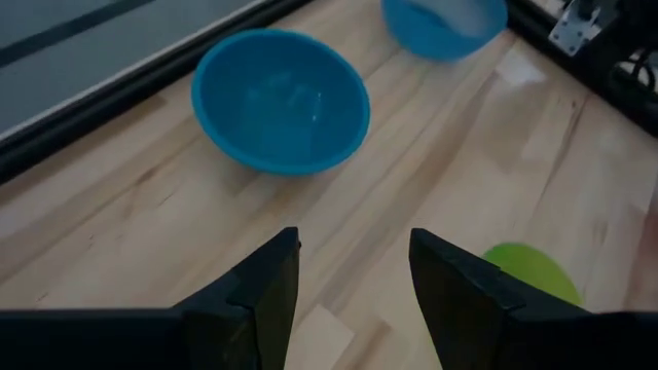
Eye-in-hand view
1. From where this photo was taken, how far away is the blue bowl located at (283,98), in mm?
341 millimeters.
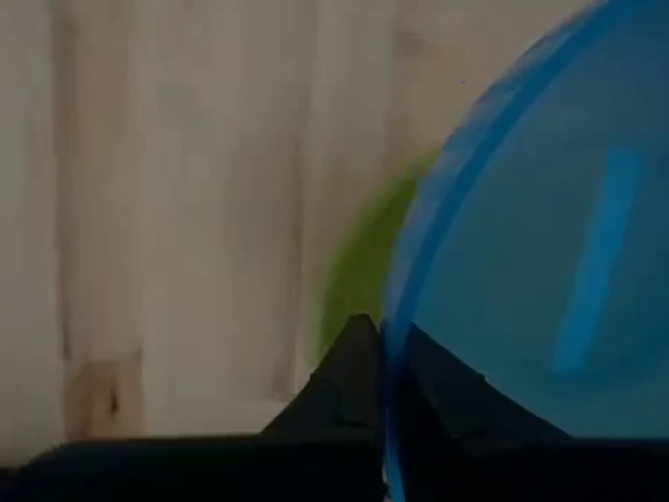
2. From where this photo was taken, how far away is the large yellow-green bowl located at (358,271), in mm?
300 millimeters.
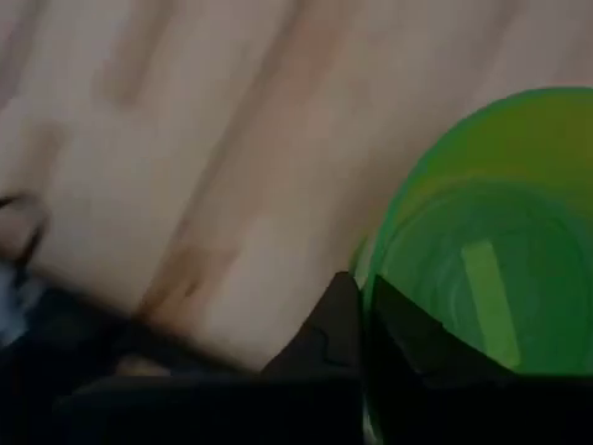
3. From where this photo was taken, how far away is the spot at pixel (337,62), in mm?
274 millimeters.
